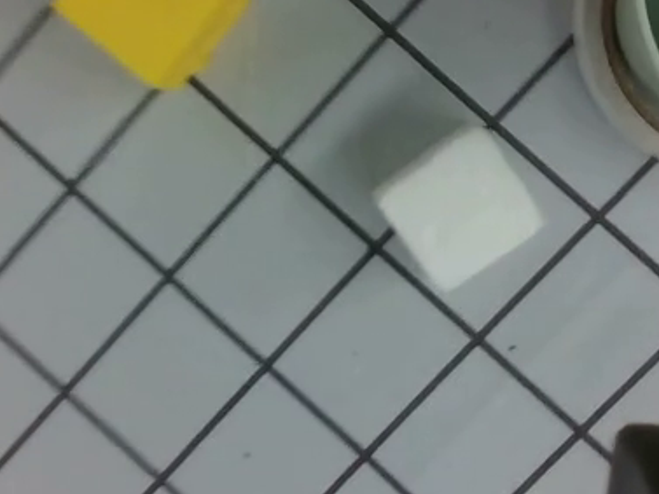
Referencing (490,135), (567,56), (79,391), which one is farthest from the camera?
(79,391)

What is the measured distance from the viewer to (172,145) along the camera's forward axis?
311mm

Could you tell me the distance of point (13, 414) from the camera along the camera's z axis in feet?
1.057

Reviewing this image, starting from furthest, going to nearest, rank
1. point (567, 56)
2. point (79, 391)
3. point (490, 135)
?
1. point (79, 391)
2. point (567, 56)
3. point (490, 135)

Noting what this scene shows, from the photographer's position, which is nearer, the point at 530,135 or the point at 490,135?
the point at 490,135

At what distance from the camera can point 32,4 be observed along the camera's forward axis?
31.2 cm

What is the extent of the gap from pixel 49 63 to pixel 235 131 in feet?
0.194

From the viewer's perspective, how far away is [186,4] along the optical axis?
0.892 ft

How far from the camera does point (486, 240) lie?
10.97 inches

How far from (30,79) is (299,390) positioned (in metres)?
0.122

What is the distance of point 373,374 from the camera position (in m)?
0.312

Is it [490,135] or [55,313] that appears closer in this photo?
[490,135]

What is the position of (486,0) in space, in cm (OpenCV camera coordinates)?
(4.4, -6.9, 30.0)

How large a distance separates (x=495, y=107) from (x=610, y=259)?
0.176 ft

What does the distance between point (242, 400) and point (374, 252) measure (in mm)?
60

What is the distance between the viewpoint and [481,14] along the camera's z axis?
0.984ft

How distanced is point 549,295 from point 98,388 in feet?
0.446

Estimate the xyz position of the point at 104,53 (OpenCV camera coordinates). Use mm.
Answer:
(-66, -57, 311)

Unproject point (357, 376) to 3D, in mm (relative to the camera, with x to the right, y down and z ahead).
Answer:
(8, 38, 312)

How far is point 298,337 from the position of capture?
12.31 inches

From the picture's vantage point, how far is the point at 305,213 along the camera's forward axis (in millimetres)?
309

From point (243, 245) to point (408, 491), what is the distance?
0.087 meters

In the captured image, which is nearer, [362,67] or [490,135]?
[490,135]
